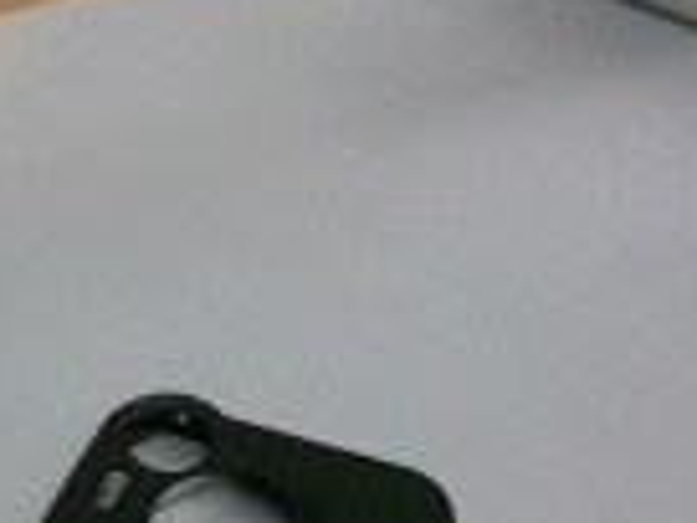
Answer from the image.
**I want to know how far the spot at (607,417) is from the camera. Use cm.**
27.8 centimeters

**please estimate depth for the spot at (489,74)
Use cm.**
41.6 centimeters

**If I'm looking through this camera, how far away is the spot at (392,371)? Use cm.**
28.2 centimeters

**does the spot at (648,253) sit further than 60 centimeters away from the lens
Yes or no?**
No

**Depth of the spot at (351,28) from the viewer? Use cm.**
43.9 centimeters

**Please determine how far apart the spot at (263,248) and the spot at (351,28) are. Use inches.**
5.9 inches

